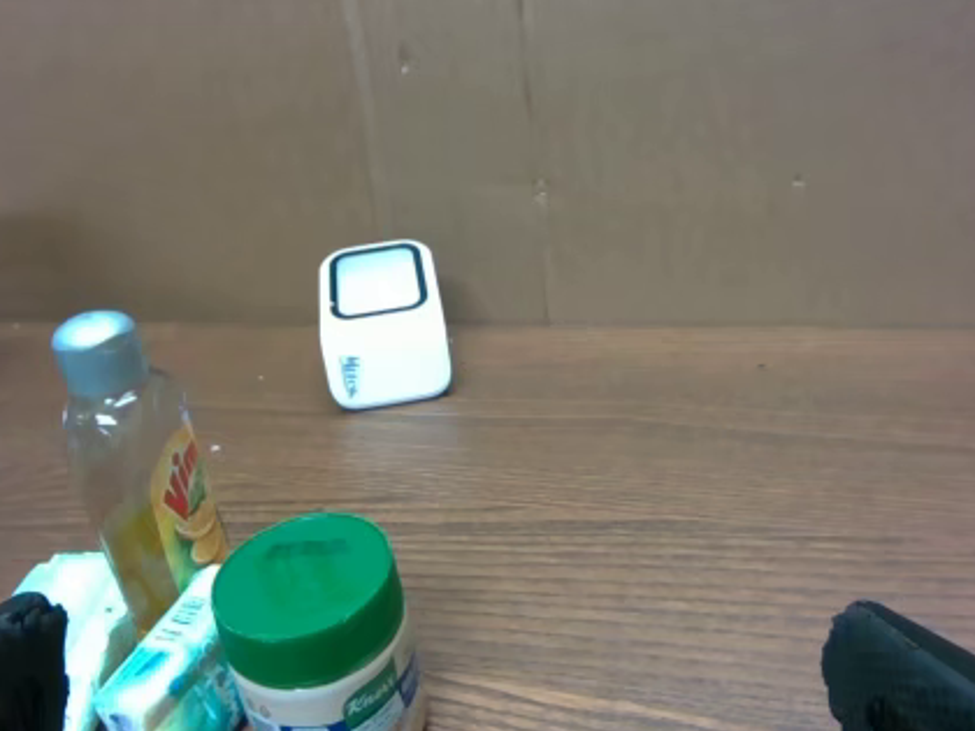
Q1. Report the distance the jar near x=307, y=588 lies ahead of the fingertips along the gripper's heading. Answer in a sentence.
A1. In the pointing direction, the distance still to close between the jaws and the jar is 134 millimeters.

Q2. Is the yellow bottle beyond where the jaws end up after a 80 millimeters advance along their pointing direction? (yes/no)
A2. yes

Q3. Would you need to slide right to line up with the yellow bottle? (yes/no)
A3. no

Q4. Which way must you shift to be aligned with the jar: left or right? Answer in a sentence.
A4. The side of the gripper that the jar is on is the left.

